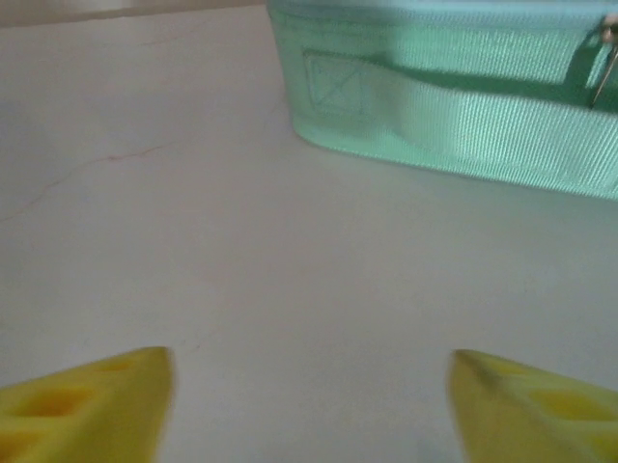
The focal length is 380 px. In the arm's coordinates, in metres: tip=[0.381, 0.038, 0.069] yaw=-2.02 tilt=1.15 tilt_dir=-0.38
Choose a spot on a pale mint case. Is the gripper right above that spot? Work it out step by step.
Pale mint case: at (455, 106)
Going straight down, the gripper lands at: (333, 421)
Offset right in the image ≈ 0.063 m
Offset up in the image ≈ 0.118 m
Image right, in the arm's axes = (cos(yaw), sin(yaw)) = (cos(-2.02), sin(-2.02)) = (-0.434, -0.901)
Image up, in the arm's axes = (-sin(yaw), cos(yaw)) = (0.901, -0.434)
Move = offset right · image right + offset up · image up = 0.063 · (-0.434, -0.901) + 0.118 · (0.901, -0.434) = (0.079, -0.108) m
Target = tip + move = (0.381, 0.038) + (0.079, -0.108) = (0.460, -0.070) m
Distance to move = √(0.079² + (-0.108)²) = 0.134 m
Lined up (within 0.02 m)? 0.134 ≥ 0.02, so no
